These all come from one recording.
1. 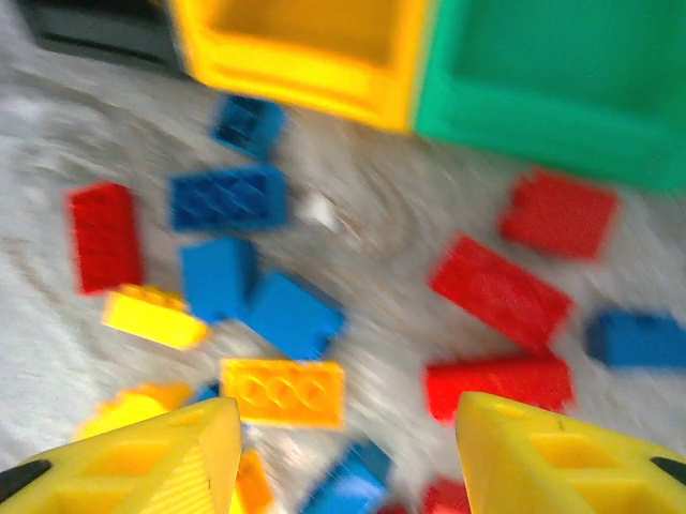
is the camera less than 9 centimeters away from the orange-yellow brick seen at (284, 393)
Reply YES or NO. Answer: NO
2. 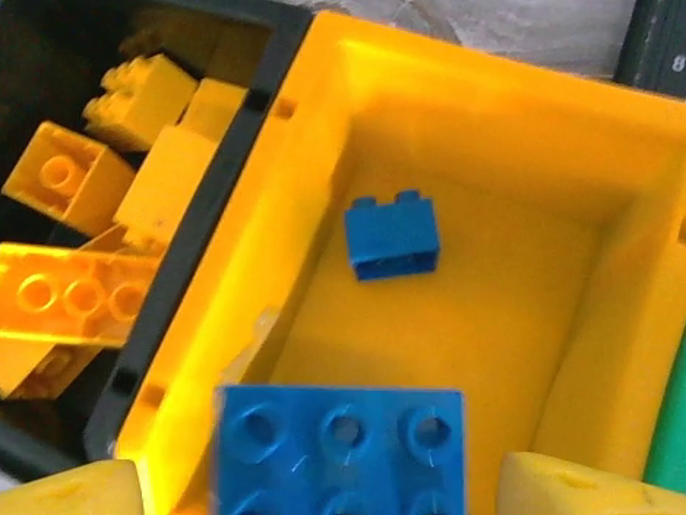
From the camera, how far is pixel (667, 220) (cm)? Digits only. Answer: 15.0
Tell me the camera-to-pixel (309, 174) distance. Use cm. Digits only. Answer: 18.6
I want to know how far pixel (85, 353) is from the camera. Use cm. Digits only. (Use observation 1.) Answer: 26.9
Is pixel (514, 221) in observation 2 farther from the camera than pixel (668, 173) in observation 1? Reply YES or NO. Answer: YES
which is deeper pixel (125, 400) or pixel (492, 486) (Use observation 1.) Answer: pixel (125, 400)
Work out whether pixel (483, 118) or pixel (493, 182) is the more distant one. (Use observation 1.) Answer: pixel (493, 182)
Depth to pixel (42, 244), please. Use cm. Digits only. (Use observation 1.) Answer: 28.1
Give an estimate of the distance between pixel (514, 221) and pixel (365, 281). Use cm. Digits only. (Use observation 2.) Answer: 6.2
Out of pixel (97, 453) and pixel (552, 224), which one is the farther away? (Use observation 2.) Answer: pixel (552, 224)
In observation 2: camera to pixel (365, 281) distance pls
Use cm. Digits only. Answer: 22.6
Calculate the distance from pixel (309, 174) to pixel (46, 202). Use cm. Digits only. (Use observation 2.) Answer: 10.8
